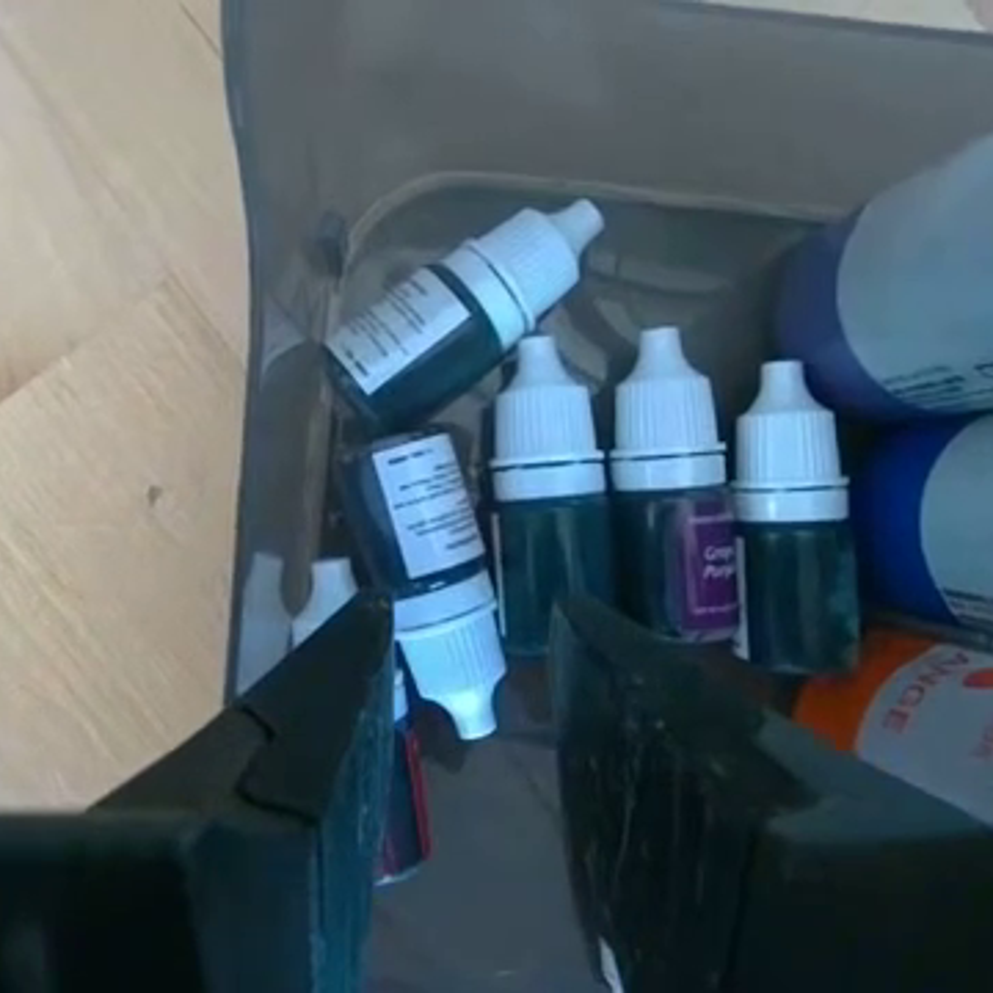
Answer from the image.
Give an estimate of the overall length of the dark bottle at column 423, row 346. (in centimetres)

The span of the dark bottle at column 423, row 346 along its longest direction is 5.2 centimeters.

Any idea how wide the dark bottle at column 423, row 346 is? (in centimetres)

Edge to edge, the dark bottle at column 423, row 346 spans 1.7 centimeters.

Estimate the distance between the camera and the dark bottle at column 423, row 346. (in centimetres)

The picture puts the dark bottle at column 423, row 346 at a depth of 13.4 centimeters.

